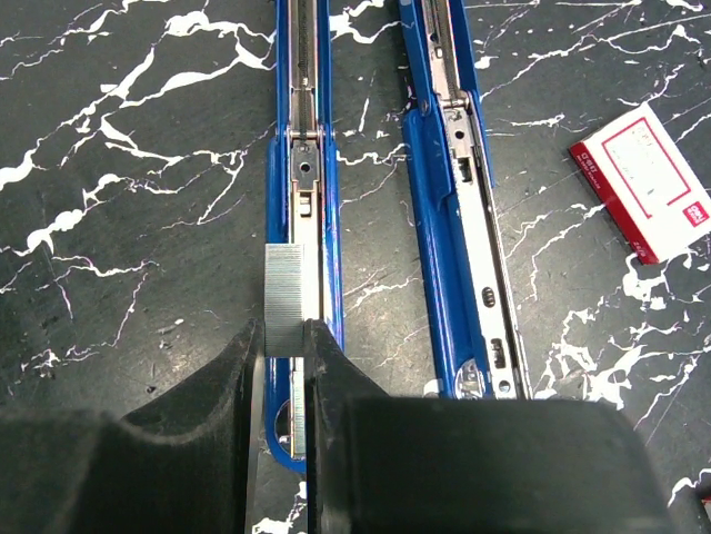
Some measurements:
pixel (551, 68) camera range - 25.2 centimeters
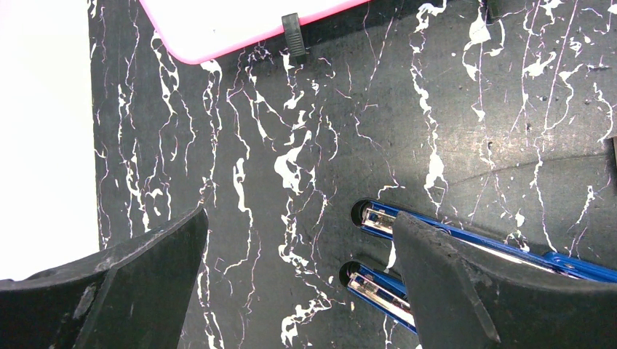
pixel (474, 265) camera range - 8.2 centimeters
